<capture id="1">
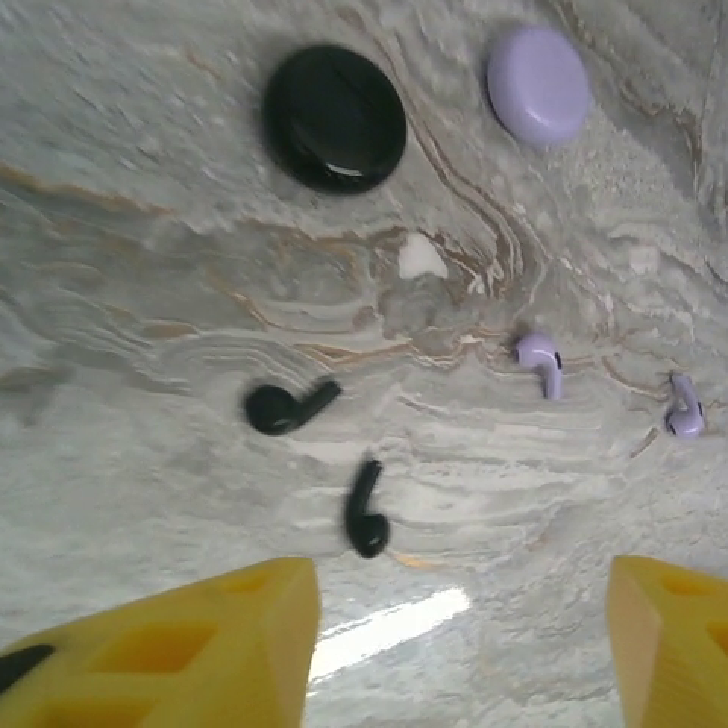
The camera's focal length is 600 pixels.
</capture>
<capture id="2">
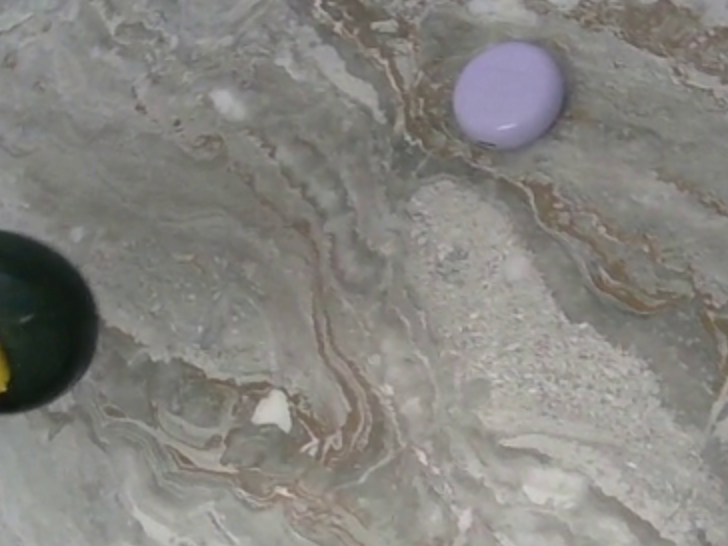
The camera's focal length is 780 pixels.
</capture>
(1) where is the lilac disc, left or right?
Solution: right
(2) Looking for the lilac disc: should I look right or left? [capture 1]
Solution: right
